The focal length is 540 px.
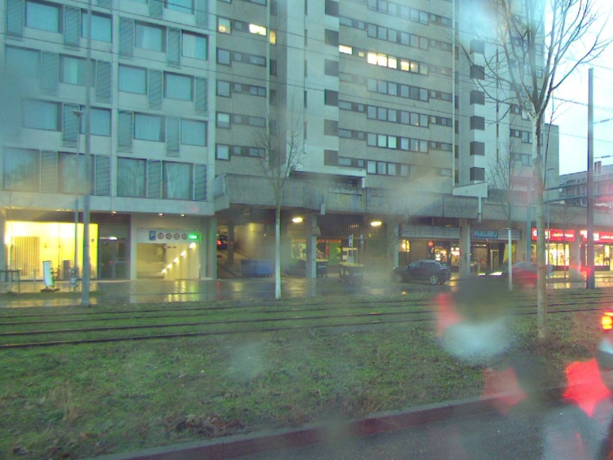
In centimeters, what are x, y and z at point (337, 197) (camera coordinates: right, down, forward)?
(236, -226, 3979)

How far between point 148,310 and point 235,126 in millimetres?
39770

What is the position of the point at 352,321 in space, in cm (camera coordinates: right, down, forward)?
(87, 165, 1007)

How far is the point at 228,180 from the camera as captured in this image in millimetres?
35036

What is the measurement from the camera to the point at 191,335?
844cm

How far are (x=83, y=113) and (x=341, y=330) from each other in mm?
10741

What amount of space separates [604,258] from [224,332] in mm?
64394

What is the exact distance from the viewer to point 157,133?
36.8m

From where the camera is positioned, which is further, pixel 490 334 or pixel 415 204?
pixel 415 204

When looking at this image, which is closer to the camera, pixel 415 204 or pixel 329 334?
pixel 329 334

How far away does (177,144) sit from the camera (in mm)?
36983

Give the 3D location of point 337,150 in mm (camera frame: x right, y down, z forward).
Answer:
(3248, -7630, 54432)

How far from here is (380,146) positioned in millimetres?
56271

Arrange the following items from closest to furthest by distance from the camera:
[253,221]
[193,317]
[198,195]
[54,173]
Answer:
[193,317] < [54,173] < [198,195] < [253,221]

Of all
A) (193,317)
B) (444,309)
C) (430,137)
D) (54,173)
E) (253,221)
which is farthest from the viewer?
(430,137)

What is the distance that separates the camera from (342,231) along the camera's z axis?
47.7m

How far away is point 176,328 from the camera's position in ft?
31.2

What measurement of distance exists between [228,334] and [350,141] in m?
48.2

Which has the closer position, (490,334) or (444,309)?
(490,334)

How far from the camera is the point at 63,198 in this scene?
34.3 m

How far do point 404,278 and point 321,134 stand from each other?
19653 millimetres

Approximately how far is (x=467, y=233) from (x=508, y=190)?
2552 centimetres

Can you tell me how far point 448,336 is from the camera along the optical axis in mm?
8178
